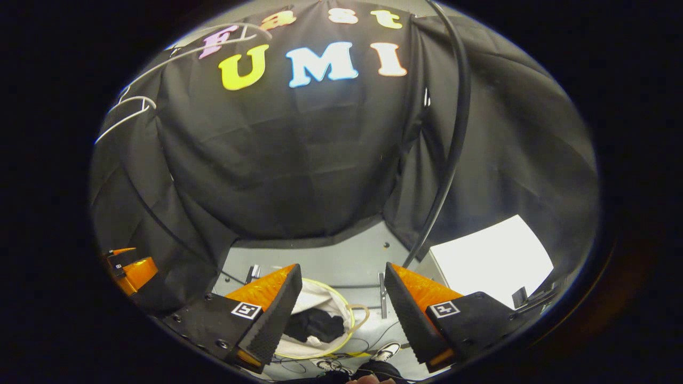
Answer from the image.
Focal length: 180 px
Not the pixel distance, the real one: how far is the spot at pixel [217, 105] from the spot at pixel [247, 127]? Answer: 0.250 m
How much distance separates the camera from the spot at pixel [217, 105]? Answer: 0.574 m
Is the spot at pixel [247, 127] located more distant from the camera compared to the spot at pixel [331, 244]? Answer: No
